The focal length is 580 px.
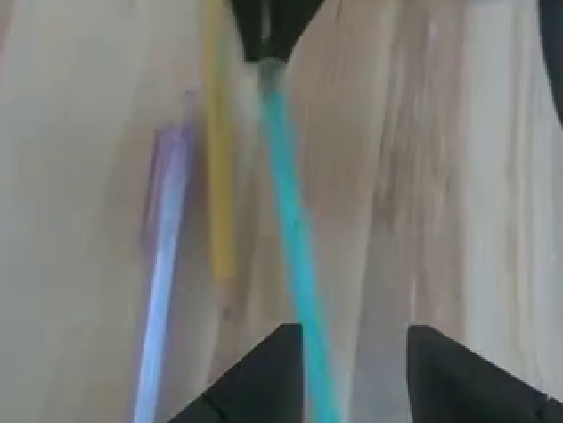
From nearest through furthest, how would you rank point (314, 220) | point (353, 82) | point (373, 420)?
1. point (373, 420)
2. point (314, 220)
3. point (353, 82)

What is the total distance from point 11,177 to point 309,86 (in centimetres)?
10.0

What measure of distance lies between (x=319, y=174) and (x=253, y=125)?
2.7 cm

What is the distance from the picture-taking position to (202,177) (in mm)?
186

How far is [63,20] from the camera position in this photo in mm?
200

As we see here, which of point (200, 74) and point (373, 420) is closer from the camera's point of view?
point (373, 420)

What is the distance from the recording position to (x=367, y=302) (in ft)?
0.58

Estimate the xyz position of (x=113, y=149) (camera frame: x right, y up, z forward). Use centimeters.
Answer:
(-5.3, 1.9, 18.5)

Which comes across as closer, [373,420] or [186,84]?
[373,420]

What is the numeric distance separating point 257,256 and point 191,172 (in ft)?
0.11

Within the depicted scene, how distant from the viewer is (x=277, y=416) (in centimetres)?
7.0

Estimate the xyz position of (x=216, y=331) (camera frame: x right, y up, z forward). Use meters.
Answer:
(-0.019, -0.035, 0.169)

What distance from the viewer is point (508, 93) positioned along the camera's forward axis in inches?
8.41

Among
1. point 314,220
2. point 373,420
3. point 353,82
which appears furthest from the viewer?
point 353,82

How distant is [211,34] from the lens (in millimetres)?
206

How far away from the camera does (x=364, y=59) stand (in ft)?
0.69

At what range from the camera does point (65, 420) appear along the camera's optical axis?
0.508 feet

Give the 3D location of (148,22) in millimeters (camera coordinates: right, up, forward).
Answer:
(-46, 65, 204)

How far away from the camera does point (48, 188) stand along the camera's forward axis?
0.18 meters

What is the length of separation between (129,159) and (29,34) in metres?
0.06

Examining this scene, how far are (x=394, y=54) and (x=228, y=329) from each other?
0.382 ft

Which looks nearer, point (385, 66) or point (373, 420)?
point (373, 420)

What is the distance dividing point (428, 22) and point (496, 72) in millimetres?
32
